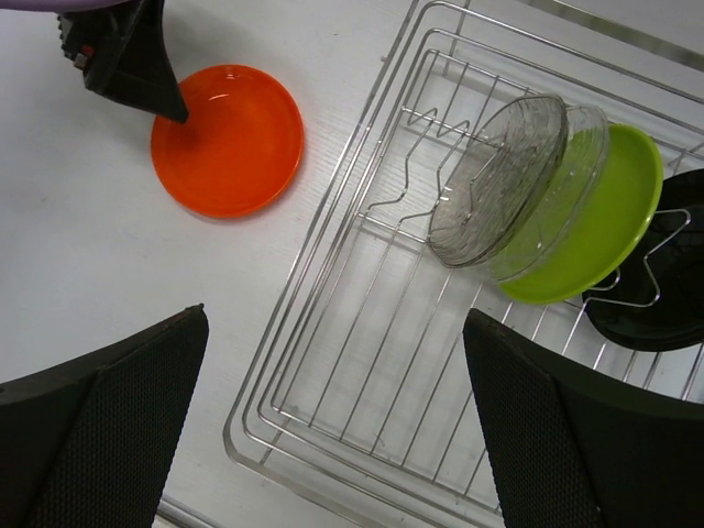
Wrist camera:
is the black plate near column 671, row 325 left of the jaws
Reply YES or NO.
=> NO
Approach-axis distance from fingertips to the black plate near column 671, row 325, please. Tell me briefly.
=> The black plate near column 671, row 325: 0.077 m.
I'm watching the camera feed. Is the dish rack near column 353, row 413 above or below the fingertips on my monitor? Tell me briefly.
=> The dish rack near column 353, row 413 appears below the fingertips in the picture.
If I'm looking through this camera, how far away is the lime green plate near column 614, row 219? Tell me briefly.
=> Estimated at 0.286 m.
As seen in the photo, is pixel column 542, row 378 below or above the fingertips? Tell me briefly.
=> In the photo, pixel column 542, row 378 is below the fingertips.
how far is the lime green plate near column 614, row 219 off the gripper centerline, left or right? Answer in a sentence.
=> It's 0.181 m right.
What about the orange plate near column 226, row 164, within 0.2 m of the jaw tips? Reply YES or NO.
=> NO
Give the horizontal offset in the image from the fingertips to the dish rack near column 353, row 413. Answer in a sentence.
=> It comes to 0.007 m right.
